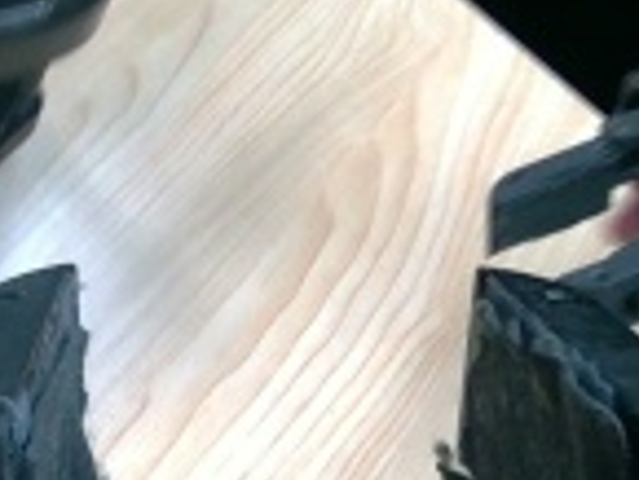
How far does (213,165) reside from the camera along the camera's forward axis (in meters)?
0.399

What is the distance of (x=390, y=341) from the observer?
1.291 feet

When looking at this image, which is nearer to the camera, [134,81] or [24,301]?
[24,301]

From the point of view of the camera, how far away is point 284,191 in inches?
16.16

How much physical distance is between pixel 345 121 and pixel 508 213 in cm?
18.5

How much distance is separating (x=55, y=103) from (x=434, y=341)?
18.2cm

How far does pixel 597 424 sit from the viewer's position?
82 millimetres

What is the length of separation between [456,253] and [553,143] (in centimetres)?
11.9

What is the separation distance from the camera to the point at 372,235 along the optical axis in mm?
422

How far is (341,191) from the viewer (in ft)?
1.405

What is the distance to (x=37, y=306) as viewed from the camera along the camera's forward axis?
0.094 metres

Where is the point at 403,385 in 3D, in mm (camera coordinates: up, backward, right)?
(-58, -384, 32)

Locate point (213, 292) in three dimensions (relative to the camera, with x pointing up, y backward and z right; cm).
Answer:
(-2.0, -36.2, -4.1)

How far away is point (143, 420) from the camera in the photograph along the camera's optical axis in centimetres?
31.6

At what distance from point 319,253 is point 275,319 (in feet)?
0.142

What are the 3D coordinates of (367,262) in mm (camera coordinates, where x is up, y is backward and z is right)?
(-10, -412, 19)

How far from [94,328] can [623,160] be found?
0.579 feet

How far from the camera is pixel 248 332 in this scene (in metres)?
0.360

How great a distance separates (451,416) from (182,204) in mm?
136
